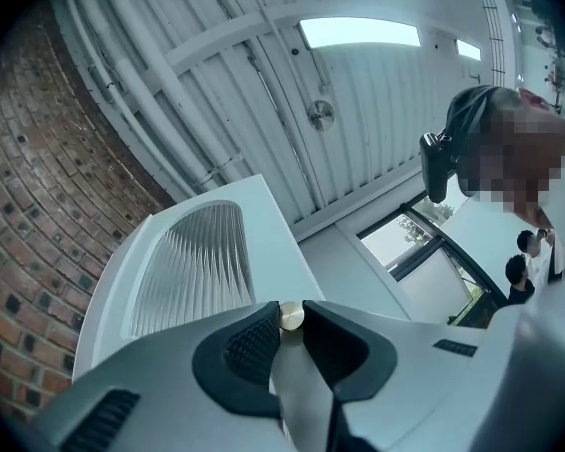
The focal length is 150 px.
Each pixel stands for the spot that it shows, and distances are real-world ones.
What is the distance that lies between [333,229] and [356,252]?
403mm

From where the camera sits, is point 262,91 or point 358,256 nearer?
point 262,91

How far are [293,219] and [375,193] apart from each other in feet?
3.439

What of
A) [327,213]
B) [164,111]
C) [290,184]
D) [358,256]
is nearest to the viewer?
[164,111]

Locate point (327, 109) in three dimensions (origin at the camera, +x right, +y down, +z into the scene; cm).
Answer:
(27.8, -73.5, 79.6)

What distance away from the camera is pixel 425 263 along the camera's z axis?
1272 mm

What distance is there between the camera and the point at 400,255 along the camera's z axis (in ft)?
4.816

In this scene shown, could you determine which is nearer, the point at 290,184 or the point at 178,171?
the point at 178,171

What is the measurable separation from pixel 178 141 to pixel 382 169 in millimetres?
2153

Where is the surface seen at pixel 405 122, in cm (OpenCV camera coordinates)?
(149.9, -128.7, 133.3)

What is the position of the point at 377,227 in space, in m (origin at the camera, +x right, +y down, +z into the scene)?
(1.252, 0.015, 1.800)

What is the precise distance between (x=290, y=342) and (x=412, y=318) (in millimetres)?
1340

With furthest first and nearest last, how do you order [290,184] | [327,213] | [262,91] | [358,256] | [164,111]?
[327,213], [290,184], [358,256], [262,91], [164,111]

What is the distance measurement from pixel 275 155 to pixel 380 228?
1598 millimetres

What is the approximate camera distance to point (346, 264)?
135.2 centimetres

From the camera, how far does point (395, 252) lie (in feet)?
4.984

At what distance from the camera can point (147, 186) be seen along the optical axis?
2.293 feet

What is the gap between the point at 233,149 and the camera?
1.155m

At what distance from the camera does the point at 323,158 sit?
1.445 metres

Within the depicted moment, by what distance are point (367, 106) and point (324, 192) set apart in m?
1.036

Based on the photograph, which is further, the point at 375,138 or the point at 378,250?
the point at 378,250

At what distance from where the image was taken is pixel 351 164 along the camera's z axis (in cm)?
156.3

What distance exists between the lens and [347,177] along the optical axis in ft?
5.442
